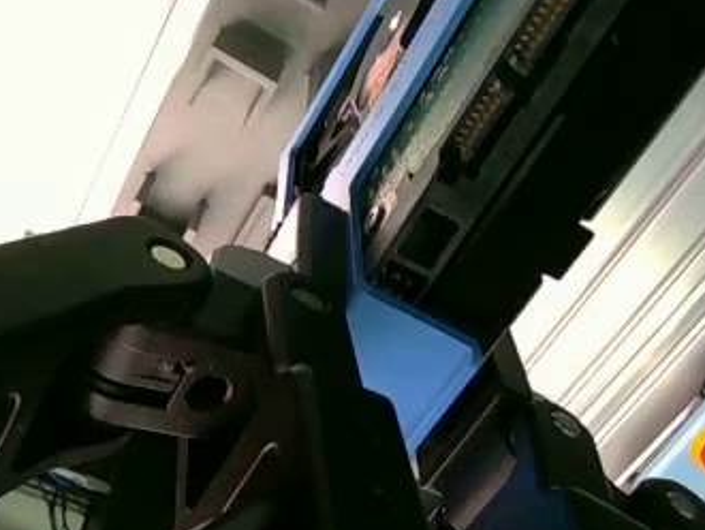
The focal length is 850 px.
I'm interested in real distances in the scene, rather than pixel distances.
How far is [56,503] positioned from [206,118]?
115.7 centimetres

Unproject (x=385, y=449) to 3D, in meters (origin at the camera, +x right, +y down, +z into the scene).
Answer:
(0.004, 0.020, 0.091)

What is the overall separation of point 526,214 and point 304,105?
0.357 meters

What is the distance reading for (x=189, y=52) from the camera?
460 mm

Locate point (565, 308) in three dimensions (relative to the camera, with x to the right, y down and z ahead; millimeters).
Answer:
(135, 29, 542)

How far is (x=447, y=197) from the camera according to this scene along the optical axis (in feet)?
0.426

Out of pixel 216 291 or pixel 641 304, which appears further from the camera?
pixel 641 304

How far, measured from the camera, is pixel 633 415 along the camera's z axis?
58.0 centimetres

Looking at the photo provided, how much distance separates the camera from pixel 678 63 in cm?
11.7

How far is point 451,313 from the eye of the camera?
0.135 meters

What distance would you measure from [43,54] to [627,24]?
414 mm

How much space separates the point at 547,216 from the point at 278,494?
61 mm

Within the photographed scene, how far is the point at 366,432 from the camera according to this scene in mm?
92

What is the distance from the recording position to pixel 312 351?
10.3cm

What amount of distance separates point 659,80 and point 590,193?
0.058ft

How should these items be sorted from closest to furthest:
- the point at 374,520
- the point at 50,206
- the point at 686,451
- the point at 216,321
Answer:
1. the point at 374,520
2. the point at 216,321
3. the point at 50,206
4. the point at 686,451

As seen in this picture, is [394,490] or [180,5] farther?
[180,5]

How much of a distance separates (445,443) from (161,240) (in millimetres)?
60

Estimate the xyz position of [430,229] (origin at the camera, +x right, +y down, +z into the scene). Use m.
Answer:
(0.012, -0.005, 0.131)

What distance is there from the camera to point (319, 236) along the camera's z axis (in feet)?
0.465

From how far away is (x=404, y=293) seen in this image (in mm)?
138

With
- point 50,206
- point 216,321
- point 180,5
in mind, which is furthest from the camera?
point 50,206
